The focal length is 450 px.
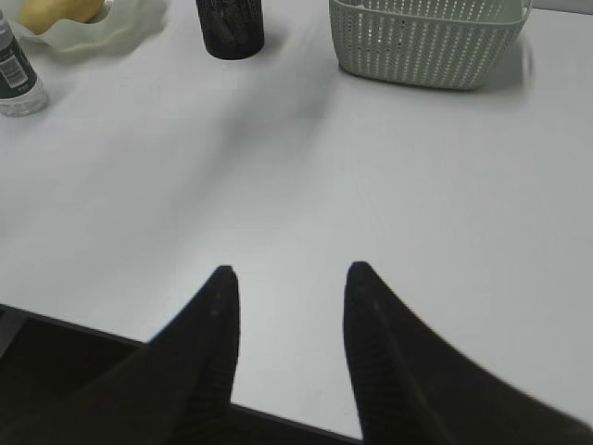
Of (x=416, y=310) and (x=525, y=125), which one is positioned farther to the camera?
(x=525, y=125)

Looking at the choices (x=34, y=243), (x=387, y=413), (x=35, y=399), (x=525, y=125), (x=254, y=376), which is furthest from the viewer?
(x=35, y=399)

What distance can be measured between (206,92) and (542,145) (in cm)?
35.8

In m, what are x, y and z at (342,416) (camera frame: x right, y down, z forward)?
(0.029, 0.141, 0.306)

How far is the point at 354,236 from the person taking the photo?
15.41 inches

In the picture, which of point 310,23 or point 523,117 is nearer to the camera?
point 523,117

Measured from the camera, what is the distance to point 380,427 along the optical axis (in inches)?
3.38

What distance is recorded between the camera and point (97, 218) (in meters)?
0.411

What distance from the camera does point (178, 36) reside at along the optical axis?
584mm

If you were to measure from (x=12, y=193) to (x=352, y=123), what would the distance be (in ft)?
1.107

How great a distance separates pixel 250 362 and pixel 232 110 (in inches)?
10.83

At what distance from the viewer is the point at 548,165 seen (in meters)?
0.436

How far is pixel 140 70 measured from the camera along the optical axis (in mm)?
541

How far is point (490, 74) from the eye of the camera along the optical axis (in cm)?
48.9

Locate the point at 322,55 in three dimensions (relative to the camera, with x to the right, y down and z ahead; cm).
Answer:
(3.0, -18.3, 55.4)

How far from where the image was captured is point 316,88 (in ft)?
1.691

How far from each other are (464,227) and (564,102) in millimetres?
214

